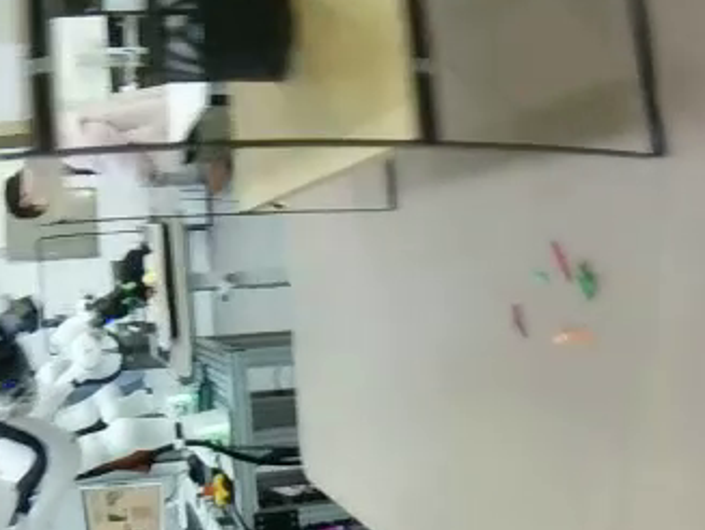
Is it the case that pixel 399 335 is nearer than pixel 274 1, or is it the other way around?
pixel 274 1

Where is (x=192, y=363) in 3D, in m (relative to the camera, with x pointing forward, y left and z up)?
(2.548, 0.535, -0.326)

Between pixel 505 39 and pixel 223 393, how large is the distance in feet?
6.696

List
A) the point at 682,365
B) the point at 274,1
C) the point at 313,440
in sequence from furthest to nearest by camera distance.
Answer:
1. the point at 313,440
2. the point at 274,1
3. the point at 682,365

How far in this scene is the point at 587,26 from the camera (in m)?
0.480

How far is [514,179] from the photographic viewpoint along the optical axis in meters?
0.583

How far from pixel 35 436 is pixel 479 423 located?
21.95 inches

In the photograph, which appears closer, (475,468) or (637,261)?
(637,261)

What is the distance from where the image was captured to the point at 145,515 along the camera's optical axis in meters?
3.314

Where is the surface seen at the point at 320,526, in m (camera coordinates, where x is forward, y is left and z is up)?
(2.430, 0.096, -0.853)

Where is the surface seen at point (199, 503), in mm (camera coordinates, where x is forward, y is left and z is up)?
(2719, 559, -875)

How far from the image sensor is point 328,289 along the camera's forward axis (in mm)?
1015

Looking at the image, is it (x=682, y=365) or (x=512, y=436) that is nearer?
(x=682, y=365)

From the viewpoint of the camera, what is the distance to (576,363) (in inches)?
20.52

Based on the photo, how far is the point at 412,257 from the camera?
77.0 centimetres

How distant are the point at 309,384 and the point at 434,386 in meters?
0.417

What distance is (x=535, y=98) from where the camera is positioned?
0.544m

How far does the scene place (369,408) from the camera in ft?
2.944

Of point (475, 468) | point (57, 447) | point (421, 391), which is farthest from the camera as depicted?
point (57, 447)

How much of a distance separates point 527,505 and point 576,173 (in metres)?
0.262

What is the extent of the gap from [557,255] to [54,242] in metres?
5.744

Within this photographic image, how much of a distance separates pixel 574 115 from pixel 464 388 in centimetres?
27.7

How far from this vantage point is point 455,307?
2.256ft
